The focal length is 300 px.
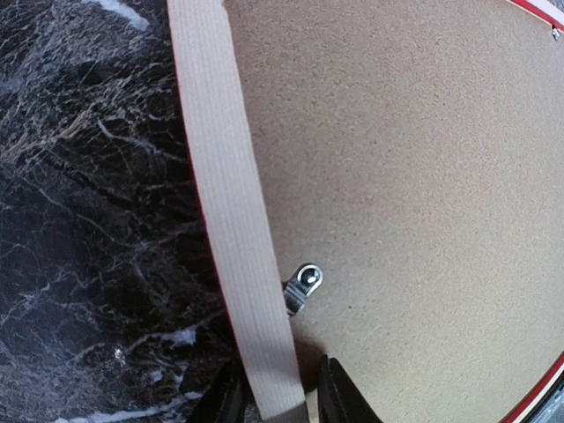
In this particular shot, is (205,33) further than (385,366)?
No

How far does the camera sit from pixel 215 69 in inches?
3.35

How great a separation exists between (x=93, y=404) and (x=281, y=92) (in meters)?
0.129

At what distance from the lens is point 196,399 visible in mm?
94

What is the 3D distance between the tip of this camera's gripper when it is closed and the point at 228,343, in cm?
2.1

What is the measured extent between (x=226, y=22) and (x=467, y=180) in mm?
109

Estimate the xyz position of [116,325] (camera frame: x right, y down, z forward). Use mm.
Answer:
(-51, 36, 84)

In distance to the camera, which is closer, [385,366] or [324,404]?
[324,404]

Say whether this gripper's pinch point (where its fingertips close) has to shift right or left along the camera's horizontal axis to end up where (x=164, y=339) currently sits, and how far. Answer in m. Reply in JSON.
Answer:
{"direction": "left", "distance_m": 0.038}

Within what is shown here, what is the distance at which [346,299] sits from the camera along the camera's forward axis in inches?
3.96

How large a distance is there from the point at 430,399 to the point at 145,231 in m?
0.148

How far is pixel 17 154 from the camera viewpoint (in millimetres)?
70

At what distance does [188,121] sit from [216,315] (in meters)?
0.061

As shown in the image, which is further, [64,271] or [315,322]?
[315,322]

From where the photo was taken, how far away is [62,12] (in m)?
0.068

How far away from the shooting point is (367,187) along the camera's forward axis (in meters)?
0.099

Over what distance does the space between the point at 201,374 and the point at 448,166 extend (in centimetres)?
12.0

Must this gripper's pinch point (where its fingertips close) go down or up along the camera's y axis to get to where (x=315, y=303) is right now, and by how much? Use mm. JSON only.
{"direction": "up", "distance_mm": 23}

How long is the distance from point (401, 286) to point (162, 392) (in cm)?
9.6

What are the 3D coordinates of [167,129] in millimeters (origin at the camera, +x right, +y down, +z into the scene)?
(-31, -24, 84)

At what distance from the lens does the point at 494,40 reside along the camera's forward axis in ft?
0.350

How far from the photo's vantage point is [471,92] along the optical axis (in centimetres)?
10.5

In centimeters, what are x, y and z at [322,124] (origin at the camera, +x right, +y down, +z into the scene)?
(1.5, -2.8, 9.4)

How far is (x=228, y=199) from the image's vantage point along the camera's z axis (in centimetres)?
8.7

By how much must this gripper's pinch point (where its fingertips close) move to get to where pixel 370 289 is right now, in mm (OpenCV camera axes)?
(32, -27, 10)
